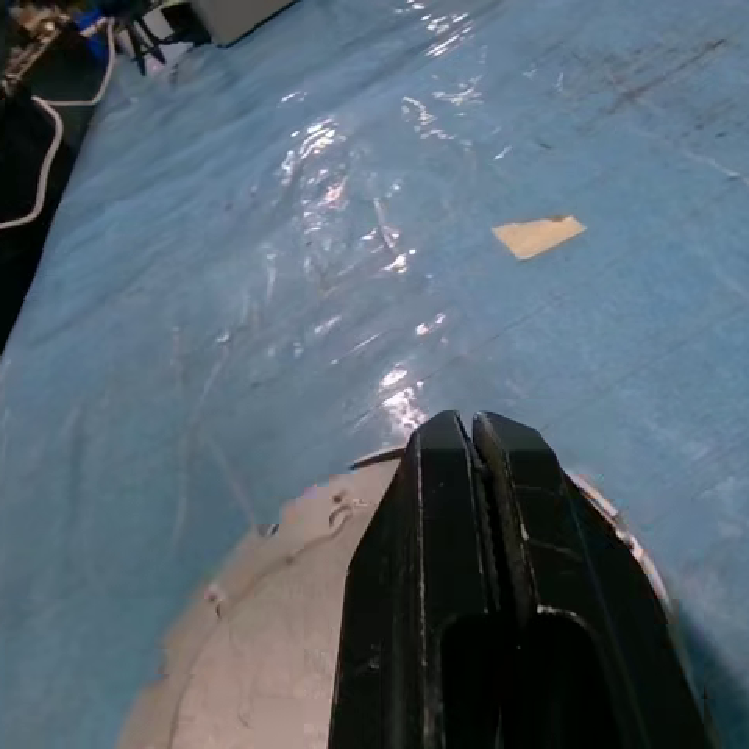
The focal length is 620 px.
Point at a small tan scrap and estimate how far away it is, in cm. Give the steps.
Position in the image: (537, 236)
Opposite edges: (503, 243), (580, 233)
Size in pixels = √((580 − 503)² + (243 − 233)²) = 78 px
True size ≈ 2.7 cm
Depth = focal length × true size ÷ size in pixels = 620 × 2.7 ÷ 78 = 21.5 cm
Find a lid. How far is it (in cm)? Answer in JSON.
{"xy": [273, 623], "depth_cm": 11.2}
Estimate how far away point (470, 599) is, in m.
0.060
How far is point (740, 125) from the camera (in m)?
0.210
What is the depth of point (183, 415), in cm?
24.5
